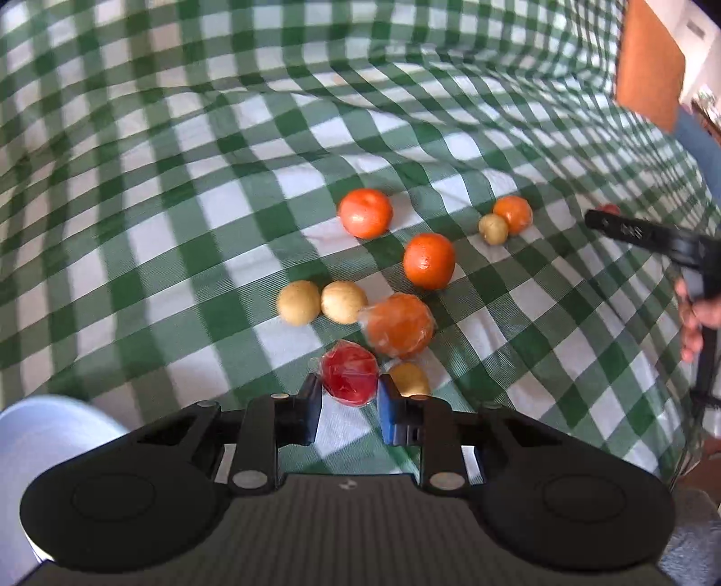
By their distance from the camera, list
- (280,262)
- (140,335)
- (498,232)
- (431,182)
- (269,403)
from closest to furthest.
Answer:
(269,403), (140,335), (280,262), (498,232), (431,182)

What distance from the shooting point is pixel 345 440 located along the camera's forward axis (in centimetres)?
17.4

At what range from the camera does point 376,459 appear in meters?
0.171

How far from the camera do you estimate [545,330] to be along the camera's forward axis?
226 millimetres

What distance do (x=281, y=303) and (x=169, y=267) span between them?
88mm

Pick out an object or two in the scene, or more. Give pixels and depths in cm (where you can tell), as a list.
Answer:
- wrapped red fruit [349,372]: 13.8 cm
- pale blue plate [36,433]
- green checked cloth [180,180]: 24.0 cm

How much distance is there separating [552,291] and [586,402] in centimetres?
9.6

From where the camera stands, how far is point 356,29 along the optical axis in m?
0.331

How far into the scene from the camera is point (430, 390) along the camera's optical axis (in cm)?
18.2

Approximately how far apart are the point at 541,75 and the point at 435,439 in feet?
2.478

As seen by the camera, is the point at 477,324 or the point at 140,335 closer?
the point at 140,335

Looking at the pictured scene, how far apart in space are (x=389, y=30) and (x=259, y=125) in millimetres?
249

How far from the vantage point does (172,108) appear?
0.270m

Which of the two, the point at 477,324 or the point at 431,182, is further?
the point at 431,182

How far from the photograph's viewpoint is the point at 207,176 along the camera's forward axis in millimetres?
243

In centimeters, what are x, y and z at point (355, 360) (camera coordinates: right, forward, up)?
(0.2, 14.1, -2.6)

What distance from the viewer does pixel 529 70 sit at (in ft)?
1.578

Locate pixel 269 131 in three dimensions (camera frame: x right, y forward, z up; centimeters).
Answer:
(-7.7, 28.3, 15.9)
